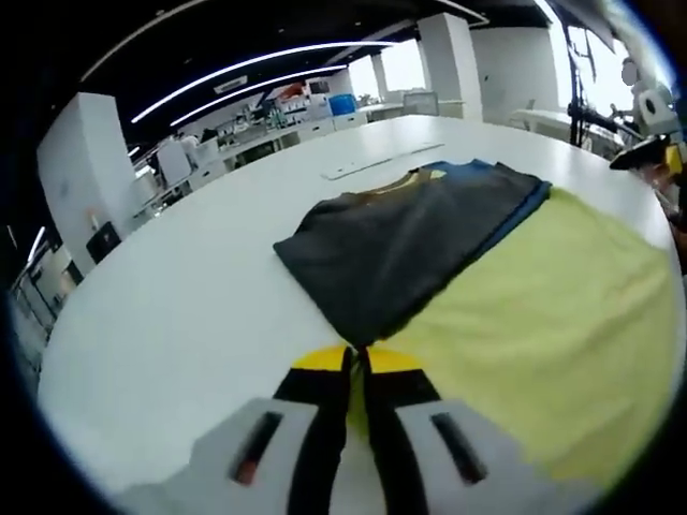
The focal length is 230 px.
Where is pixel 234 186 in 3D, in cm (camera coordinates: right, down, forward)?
(-33.1, -18.3, 54.8)

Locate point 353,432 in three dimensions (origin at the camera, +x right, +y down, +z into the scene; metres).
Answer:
(0.000, 0.091, 0.087)

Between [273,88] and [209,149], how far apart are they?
194.49 inches

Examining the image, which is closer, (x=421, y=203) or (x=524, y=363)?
(x=524, y=363)

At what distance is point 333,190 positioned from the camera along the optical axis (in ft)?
1.093

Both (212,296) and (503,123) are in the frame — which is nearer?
(212,296)

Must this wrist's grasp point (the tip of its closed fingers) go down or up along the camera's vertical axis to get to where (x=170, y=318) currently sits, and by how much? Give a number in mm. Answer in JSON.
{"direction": "down", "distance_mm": 22}

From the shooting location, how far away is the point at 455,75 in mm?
2820

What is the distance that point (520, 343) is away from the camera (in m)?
0.098

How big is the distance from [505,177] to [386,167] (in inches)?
7.88

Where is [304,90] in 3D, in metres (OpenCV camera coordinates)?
(-1.462, -4.779, 5.344)

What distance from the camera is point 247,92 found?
460.3 centimetres

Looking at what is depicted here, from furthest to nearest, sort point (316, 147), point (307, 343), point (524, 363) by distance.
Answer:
point (316, 147), point (307, 343), point (524, 363)

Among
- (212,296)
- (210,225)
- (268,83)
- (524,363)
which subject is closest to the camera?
(524,363)

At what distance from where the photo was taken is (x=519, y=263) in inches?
5.67

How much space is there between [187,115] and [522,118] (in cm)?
700.5

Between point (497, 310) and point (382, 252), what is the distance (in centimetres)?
9.8

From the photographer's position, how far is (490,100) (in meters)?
3.333

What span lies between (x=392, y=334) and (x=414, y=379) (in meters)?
0.047

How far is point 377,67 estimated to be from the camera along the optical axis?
4.685 meters

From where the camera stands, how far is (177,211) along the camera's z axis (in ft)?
1.842

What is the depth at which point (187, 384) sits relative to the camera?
4.59 inches

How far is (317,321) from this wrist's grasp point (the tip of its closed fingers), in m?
0.036

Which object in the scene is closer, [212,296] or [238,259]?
[212,296]

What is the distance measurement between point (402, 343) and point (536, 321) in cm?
9.0

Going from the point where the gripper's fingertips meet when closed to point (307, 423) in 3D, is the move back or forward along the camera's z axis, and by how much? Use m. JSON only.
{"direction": "back", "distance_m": 0.074}

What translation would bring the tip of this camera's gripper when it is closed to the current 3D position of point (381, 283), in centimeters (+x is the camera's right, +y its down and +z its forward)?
(2.2, -2.9, 3.1)
